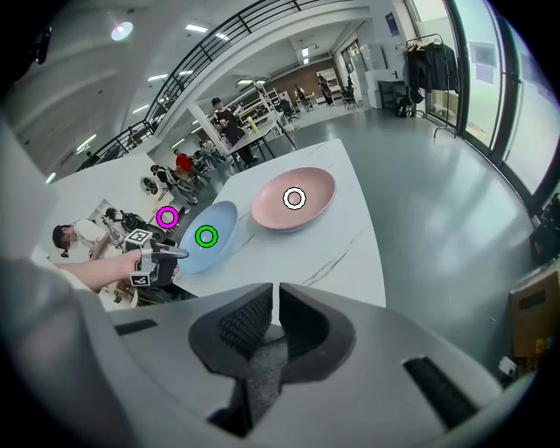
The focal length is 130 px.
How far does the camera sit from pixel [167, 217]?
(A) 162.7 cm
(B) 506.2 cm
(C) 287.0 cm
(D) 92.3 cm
C
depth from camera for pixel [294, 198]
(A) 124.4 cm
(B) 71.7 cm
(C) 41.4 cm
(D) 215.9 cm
C
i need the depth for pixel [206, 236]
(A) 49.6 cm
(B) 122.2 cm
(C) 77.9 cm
A
